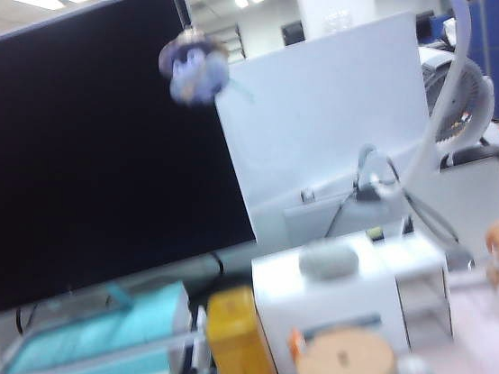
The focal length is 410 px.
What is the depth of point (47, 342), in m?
0.639
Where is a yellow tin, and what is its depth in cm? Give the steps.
Location: (240, 365)
Opposite edges: (215, 364), (268, 348)
Apparent size = √((268 − 215)² + (364 − 348)²) = 55 px
Actual size ≈ 6.3 cm
Depth = focal length × actual size ÷ apparent size = 410 × 6.3 ÷ 55 = 47.0 cm
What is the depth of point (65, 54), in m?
0.466
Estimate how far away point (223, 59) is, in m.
0.470
